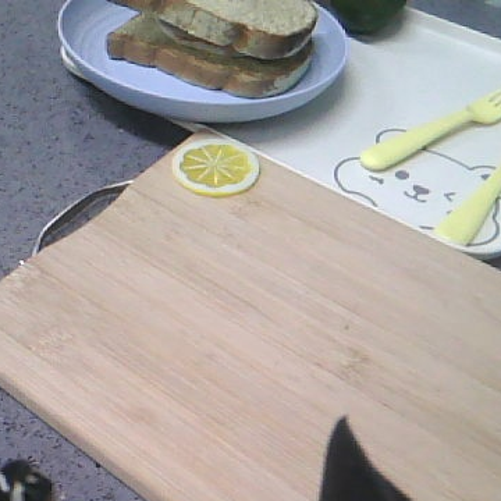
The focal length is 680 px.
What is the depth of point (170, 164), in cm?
45.8
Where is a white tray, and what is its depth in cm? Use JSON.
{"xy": [427, 66], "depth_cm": 57.7}
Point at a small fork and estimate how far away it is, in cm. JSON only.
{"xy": [493, 107], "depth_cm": 52.9}
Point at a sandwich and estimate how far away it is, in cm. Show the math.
Location: (238, 48)
Edges: (107, 48), (312, 48)
Span in pixels = 312 - 107 = 205 px
True span ≈ 15.8 cm
Depth = focal length × true span / span in pixels = 680 × 15.8 / 205 = 52.4 cm
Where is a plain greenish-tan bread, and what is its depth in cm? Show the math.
Location: (139, 42)
Edges: (107, 39), (303, 74)
Span in pixels = √((303 - 107)² + (74 - 39)²) = 199 px
True span ≈ 15.2 cm
Depth = focal length × true span / span in pixels = 680 × 15.2 / 199 = 51.9 cm
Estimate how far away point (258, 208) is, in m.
0.437
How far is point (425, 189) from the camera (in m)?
0.474
